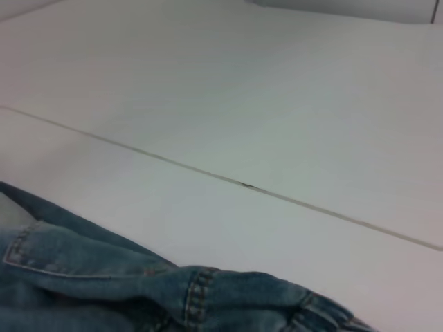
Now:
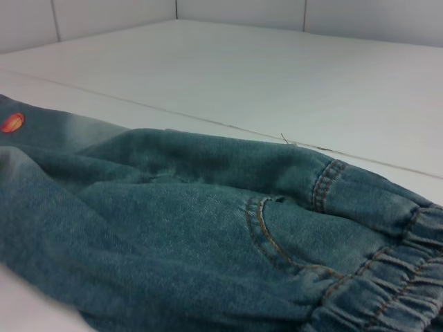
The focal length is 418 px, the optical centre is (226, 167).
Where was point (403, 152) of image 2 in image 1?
[321, 192]
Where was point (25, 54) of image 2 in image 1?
out of view
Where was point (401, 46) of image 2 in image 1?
[343, 19]
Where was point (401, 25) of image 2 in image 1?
out of view
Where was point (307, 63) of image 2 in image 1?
[243, 52]
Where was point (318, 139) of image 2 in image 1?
[239, 176]
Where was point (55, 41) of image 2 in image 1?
out of view
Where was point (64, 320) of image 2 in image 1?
out of view
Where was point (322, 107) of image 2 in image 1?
[250, 123]
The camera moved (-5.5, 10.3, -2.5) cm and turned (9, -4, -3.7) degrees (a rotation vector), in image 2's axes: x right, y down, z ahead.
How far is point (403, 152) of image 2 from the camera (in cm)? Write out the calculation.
Same point in image 1: (321, 192)
Lens distortion: small
Corrected for the turn = (321, 192) rotated by (-9, 4, 3.7) degrees = (351, 268)
Disparity in y = 268 − 152 = 116 px
Pixels from centre = 268 − 167 = 101 px
Depth = (focal length × move down − pixels from centre × move ahead) / disparity = (418 × 10.3 − 101 × (-2.5)) / 116 = (4305.4 − (-252.5)) / 116 = 4557.9 / 116 = 39.3 cm
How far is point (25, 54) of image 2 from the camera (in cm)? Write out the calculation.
Same point in image 1: out of view, so can't triangulate
Depth ≈ 79.7 cm
